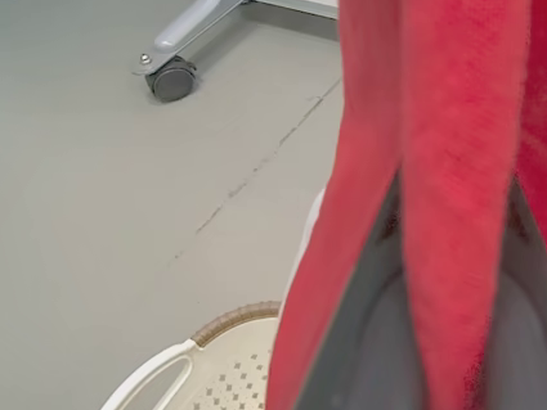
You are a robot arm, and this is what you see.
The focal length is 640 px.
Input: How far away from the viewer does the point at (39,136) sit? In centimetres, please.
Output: 94.1 centimetres
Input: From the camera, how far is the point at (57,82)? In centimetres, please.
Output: 101.6 centimetres
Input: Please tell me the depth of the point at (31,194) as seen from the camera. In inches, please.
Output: 34.3 inches
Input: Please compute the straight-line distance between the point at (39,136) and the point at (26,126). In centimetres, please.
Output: 3.5 centimetres
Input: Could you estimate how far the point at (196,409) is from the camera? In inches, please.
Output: 20.5 inches
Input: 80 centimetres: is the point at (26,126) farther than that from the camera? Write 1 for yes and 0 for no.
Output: 1
